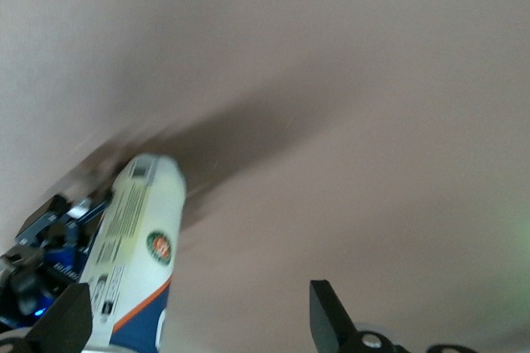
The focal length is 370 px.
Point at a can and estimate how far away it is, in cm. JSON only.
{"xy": [126, 272], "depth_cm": 26.8}
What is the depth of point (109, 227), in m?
0.31
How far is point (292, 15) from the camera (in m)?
0.30
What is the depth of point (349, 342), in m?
0.10
